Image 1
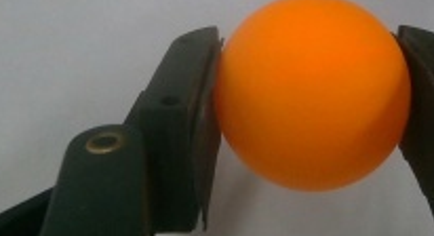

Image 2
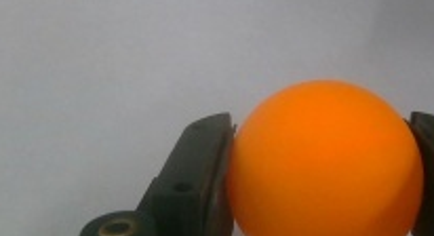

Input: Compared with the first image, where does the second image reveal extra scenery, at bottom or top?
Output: top
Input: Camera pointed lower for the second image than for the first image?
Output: no
